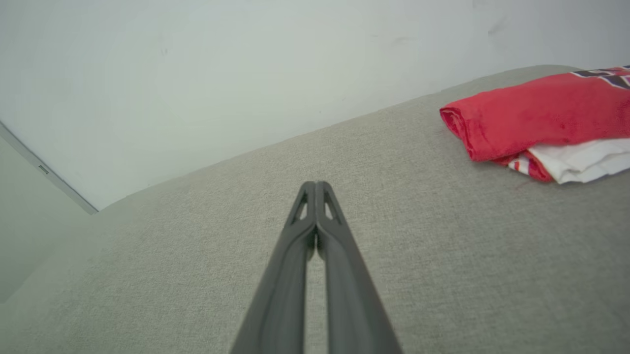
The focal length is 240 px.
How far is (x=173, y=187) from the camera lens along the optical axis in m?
0.507

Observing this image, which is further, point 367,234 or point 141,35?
point 141,35

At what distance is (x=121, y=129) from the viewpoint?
2.436 feet

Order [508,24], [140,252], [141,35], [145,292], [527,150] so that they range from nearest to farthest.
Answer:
[527,150] → [145,292] → [140,252] → [508,24] → [141,35]

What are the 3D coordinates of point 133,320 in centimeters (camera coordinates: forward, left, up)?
(24.5, 19.0, -15.7)

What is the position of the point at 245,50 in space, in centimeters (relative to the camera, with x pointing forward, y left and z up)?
(57.8, 16.2, 29.5)

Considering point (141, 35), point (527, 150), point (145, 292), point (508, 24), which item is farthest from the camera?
point (141, 35)

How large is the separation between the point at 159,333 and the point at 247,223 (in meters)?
0.133

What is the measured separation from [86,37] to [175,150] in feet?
1.175

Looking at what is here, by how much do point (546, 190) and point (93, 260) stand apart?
23.35 inches

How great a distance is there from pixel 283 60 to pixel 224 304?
0.536 meters

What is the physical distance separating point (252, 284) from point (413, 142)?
0.798 feet

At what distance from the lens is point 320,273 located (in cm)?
20.5

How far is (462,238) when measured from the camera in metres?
0.185

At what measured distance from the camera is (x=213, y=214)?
34.0 centimetres

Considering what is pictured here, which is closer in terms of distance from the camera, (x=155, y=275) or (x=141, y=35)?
(x=155, y=275)

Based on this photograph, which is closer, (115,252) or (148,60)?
(115,252)

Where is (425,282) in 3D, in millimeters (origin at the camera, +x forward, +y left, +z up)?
(171, -81, -79)

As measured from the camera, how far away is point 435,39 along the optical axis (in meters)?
0.526

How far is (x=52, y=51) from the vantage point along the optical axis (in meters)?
0.622

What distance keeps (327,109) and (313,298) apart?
0.526 m

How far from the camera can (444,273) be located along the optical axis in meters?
0.171

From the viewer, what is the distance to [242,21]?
0.545 metres
